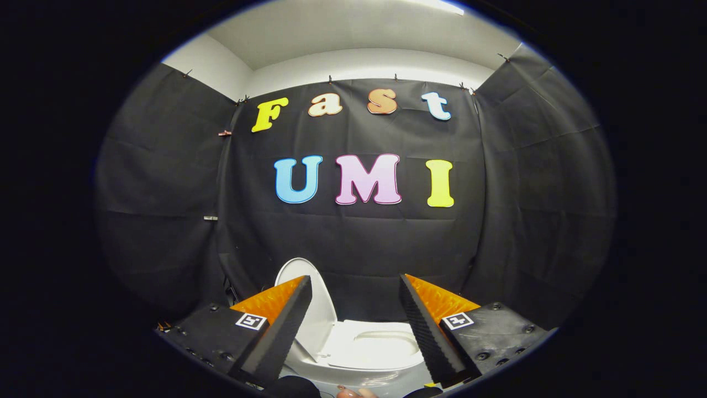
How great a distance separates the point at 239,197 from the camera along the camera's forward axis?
1.044 m

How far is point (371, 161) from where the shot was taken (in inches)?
38.76

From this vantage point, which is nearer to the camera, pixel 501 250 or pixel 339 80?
pixel 501 250

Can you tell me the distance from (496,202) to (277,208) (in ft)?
4.263

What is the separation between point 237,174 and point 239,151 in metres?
0.223

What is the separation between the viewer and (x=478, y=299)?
797 mm

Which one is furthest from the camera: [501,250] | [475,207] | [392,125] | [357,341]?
[392,125]

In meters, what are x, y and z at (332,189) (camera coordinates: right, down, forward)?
(-0.146, -0.109, 0.988)

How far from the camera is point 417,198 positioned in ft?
3.072

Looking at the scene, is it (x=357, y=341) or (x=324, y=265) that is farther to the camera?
(x=324, y=265)

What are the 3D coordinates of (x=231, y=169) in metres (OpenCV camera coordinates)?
(-0.952, -0.317, 1.076)

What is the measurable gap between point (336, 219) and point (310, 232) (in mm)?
176

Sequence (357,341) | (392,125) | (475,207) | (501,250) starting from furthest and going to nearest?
(392,125) → (475,207) → (501,250) → (357,341)

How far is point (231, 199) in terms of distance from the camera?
3.439ft

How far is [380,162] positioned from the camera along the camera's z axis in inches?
38.50

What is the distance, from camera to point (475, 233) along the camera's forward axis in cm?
89.6

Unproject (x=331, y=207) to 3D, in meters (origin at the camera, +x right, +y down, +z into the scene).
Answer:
(-0.153, 0.002, 0.980)

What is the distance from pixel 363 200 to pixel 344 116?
64.1 cm

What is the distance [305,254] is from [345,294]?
14.23 inches

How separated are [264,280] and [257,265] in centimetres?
13.2

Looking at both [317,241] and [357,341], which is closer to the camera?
[357,341]

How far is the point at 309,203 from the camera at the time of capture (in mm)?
995

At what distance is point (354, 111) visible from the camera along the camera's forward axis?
1.034 meters
